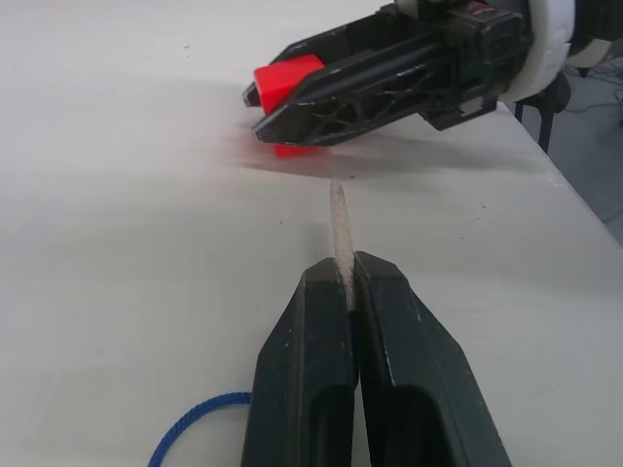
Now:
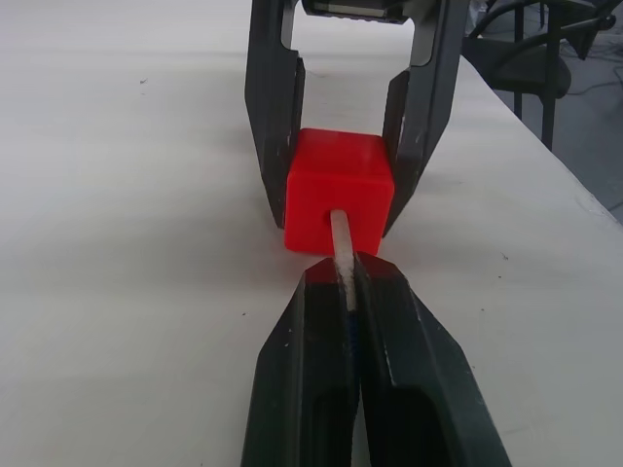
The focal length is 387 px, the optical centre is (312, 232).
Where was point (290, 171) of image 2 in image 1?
moved
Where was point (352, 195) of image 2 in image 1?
moved
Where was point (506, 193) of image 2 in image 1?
[493, 179]
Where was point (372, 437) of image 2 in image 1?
on the gripper
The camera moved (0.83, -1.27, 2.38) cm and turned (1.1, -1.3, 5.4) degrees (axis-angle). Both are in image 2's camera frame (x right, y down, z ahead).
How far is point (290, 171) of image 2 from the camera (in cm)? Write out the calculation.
Same point in image 1: it moved, so can't triangulate
Depth by eye: about 10.2 cm
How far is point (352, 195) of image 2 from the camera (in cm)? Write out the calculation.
Same point in image 1: it moved, so can't triangulate
Depth by eye: about 10.3 cm
